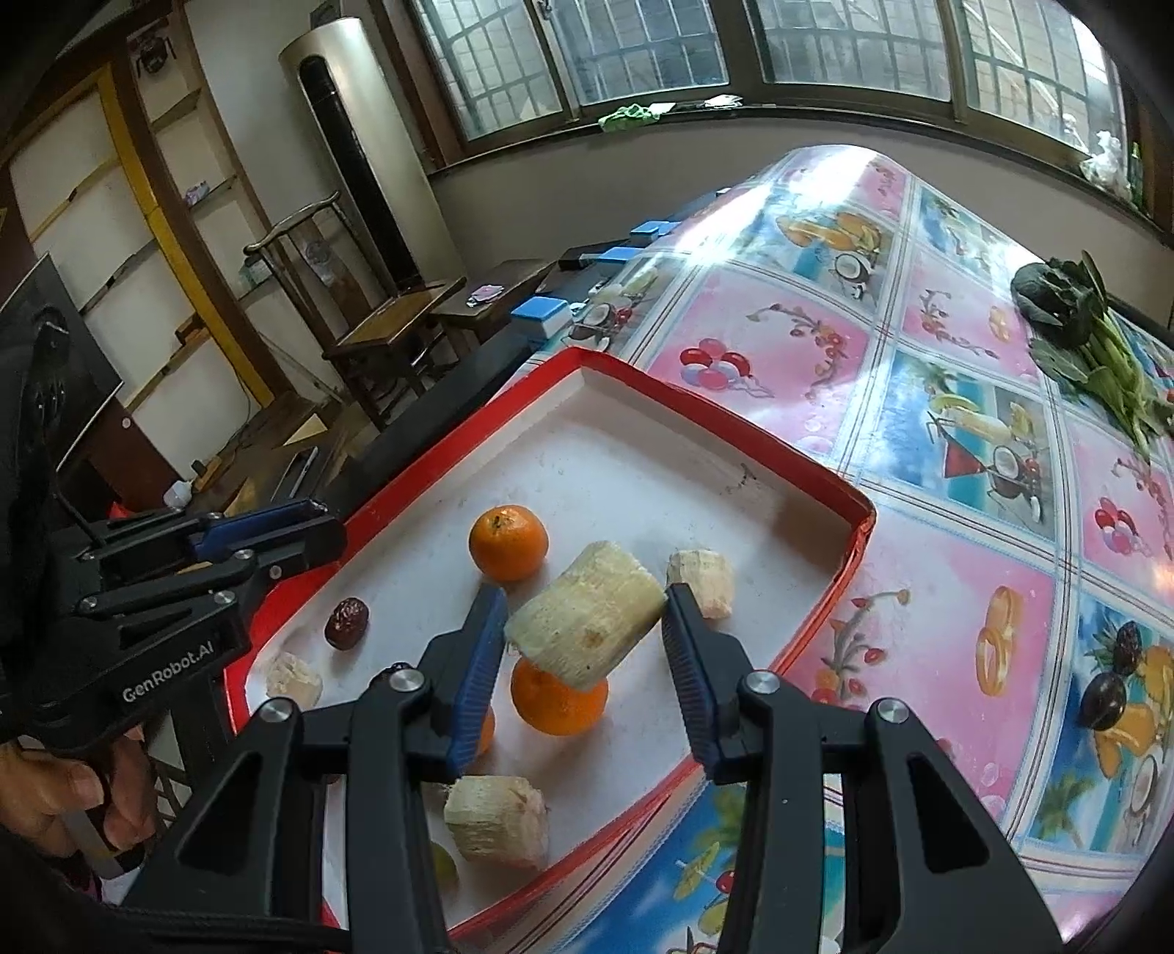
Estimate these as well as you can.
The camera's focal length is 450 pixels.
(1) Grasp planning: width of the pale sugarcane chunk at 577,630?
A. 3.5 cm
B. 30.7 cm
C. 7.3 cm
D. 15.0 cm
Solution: A
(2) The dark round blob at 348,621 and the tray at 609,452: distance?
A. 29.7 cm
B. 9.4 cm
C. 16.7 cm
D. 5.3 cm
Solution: C
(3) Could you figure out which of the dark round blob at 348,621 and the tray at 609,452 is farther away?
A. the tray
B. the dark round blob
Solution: A
